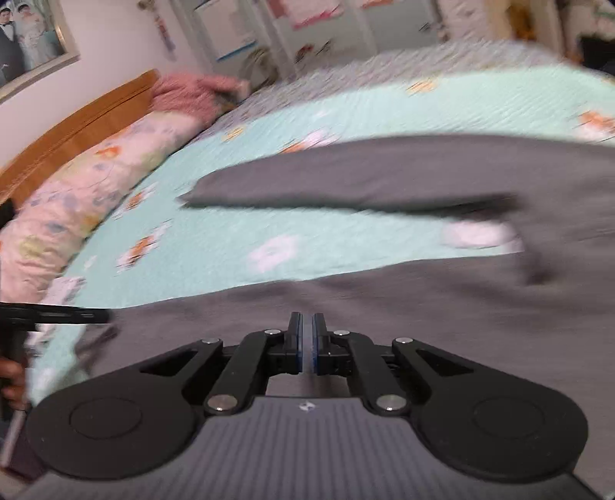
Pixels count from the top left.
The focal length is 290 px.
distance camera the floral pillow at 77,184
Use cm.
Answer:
68 cm
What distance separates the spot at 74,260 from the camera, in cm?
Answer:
64 cm
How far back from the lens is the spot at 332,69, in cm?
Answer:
121 cm
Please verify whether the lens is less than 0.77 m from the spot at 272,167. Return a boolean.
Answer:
True
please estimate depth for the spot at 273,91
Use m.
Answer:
1.28 m
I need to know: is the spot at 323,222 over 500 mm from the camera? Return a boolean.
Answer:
False
